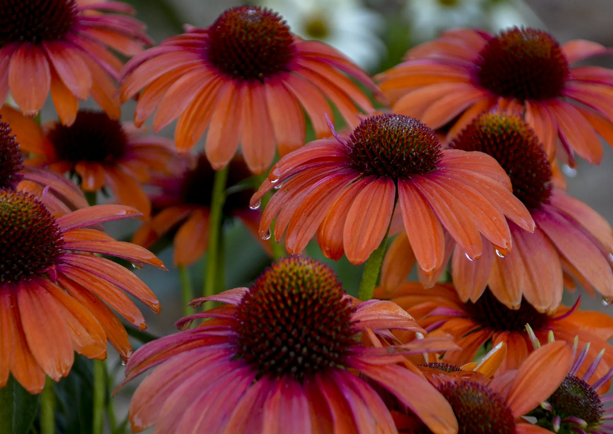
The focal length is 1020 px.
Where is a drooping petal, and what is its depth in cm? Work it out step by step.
Location: (45, 330)
Endpoints: (27, 282), (63, 376)
Span in the image = sqrt((63 - 27)^2 + (376 - 282)^2) = 101 px
True span: about 2.9 cm
Depth = focal length * true span / span in the image = 1020 * 2.9 / 101 = 29.3 cm
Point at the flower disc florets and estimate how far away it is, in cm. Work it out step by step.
Location: (295, 319)
Endpoints: (258, 370), (332, 271)
Span in the image = sqrt((332 - 258)^2 + (370 - 271)^2) = 124 px
True span: about 3.5 cm
Depth = focal length * true span / span in the image = 1020 * 3.5 / 124 = 28.8 cm
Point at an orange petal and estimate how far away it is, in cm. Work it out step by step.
Location: (23, 353)
Endpoints: (10, 295), (33, 392)
Span in the image = sqrt((33 - 10)^2 + (392 - 295)^2) = 100 px
True span: about 2.8 cm
Depth = focal length * true span / span in the image = 1020 * 2.8 / 100 = 28.6 cm
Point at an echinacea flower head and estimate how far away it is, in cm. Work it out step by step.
Location: (383, 178)
Endpoints: (259, 190), (518, 200)
Span in the image = sqrt((518 - 259)^2 + (200 - 190)^2) = 259 px
True span: about 8.4 cm
Depth = focal length * true span / span in the image = 1020 * 8.4 / 259 = 33.1 cm
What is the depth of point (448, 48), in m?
0.470
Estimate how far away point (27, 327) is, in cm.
29.2
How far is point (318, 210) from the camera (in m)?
0.323
